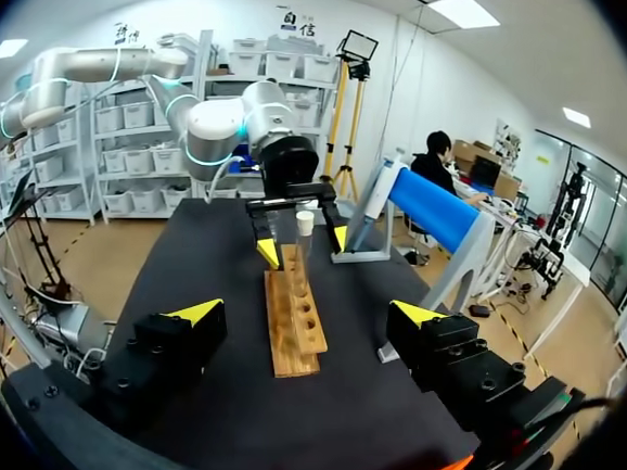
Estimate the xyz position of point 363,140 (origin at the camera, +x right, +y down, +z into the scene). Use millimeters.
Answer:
(602, -1108, 2498)

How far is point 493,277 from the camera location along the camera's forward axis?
4.655 feet

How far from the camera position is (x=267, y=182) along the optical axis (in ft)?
1.036

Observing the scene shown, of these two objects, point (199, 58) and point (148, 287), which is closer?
point (148, 287)

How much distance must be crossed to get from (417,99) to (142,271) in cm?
317.7

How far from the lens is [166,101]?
0.434 metres

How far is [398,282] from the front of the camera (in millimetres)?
523

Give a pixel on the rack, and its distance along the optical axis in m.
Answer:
[295, 322], 0.296 m

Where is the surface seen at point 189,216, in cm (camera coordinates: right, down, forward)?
(-40.3, -5.6, 66.6)

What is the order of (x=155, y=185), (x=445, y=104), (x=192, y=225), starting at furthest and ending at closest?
1. (x=445, y=104)
2. (x=155, y=185)
3. (x=192, y=225)

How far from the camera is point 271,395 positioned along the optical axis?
0.267 m

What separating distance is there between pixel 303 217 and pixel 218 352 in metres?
0.255

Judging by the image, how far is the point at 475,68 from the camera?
2178mm

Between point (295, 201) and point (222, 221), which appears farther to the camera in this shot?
point (222, 221)

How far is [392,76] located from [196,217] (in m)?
2.688

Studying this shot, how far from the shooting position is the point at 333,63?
4.971ft

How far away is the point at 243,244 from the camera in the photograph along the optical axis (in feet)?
1.915

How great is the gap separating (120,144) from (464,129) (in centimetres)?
465.5
